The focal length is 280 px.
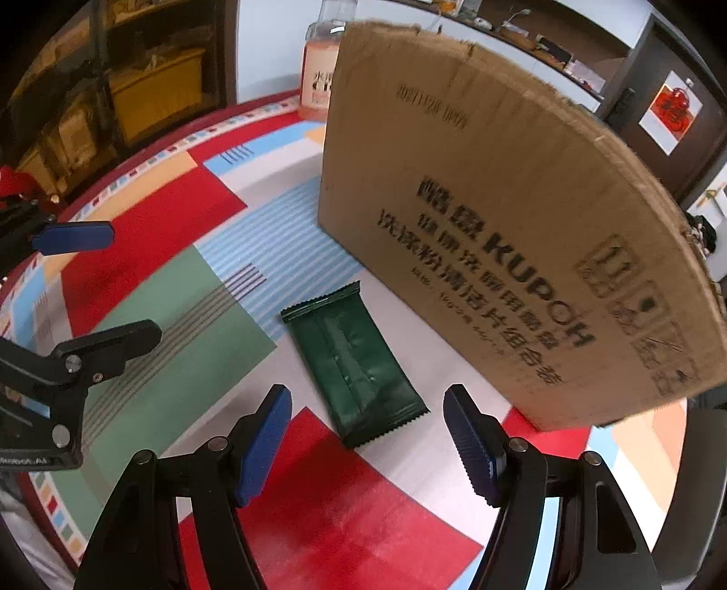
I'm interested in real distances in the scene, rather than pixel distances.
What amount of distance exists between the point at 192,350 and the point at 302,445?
89 mm

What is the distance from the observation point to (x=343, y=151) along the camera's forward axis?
5.15 inches

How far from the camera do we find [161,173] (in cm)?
20.8

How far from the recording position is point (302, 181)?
23.0 cm

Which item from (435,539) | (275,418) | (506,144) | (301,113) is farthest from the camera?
(301,113)

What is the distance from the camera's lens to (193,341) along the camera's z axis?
0.153 meters

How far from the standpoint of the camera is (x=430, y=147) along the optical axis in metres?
0.096

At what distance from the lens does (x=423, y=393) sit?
167 millimetres

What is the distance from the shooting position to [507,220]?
9.4cm

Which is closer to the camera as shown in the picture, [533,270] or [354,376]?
[533,270]

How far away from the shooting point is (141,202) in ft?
0.620

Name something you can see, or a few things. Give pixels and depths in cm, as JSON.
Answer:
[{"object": "brown cardboard box", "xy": [522, 226], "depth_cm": 9.1}, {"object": "dark green snack packet", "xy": [355, 363], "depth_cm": 15.9}]

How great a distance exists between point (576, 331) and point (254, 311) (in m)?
0.179

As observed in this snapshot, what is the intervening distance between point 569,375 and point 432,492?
103 millimetres

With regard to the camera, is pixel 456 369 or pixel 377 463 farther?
pixel 456 369

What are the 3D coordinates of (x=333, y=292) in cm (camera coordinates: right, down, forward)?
(-2.3, -1.4, 18.6)

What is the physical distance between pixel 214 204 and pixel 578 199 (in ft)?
0.815

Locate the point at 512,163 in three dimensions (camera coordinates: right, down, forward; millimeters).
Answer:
(50, -52, 77)
